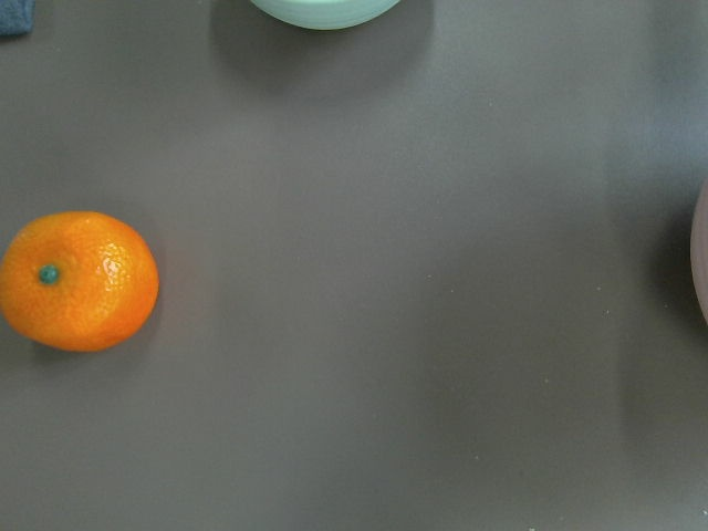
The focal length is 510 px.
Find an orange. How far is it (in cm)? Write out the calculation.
Location: (80, 281)
Opposite edges: (79, 211), (79, 350)
Apparent size = 350 − 211 = 139 px
Physical size ≈ 6.8 cm
Depth = focal length × physical size / apparent size = 510 × 6.8 / 139 = 24.9 cm
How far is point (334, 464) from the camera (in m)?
0.270
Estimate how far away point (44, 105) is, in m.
0.315
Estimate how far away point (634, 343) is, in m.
0.271
